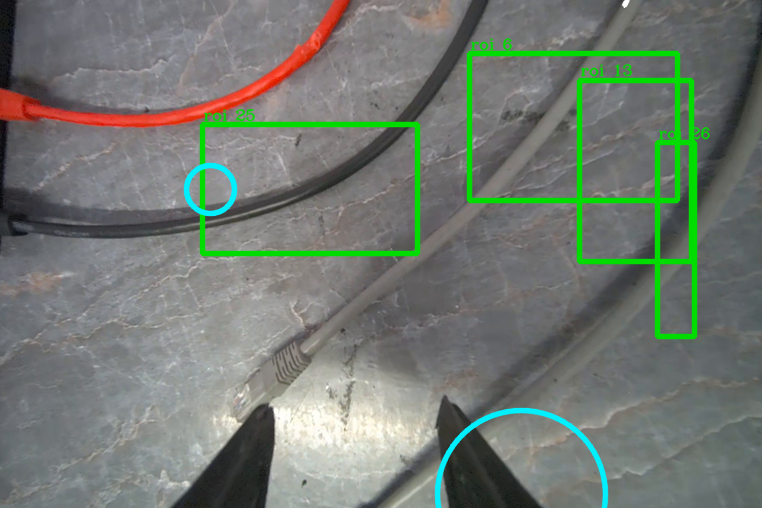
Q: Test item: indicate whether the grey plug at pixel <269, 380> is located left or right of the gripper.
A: left
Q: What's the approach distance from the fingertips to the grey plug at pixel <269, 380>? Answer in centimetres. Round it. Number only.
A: 4
